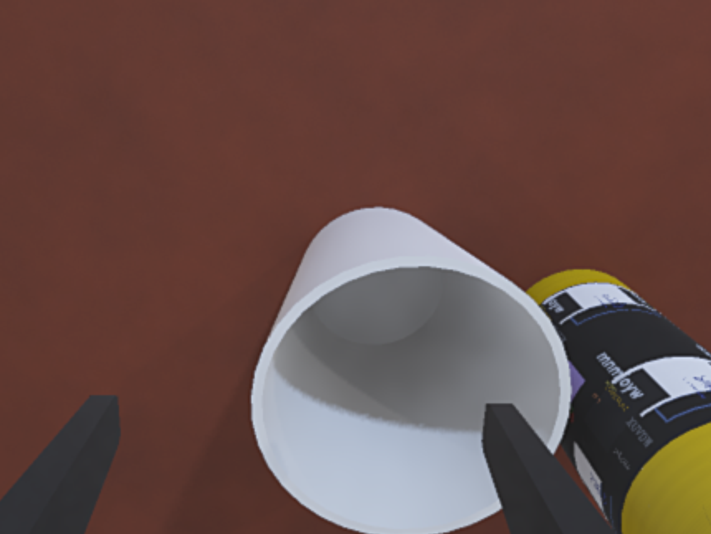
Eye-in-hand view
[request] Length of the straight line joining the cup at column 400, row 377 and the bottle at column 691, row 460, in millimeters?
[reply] ~112 mm
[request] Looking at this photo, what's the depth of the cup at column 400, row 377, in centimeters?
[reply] 26.8 cm or so.
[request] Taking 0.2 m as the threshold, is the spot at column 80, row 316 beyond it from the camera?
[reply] Yes
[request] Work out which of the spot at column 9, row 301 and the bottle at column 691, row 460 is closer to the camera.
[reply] Looks like the bottle at column 691, row 460.
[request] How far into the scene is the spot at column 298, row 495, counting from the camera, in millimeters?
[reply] It's roughly 200 mm from the lens.
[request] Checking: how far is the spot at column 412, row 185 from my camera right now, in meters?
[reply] Looks like 0.269 m.
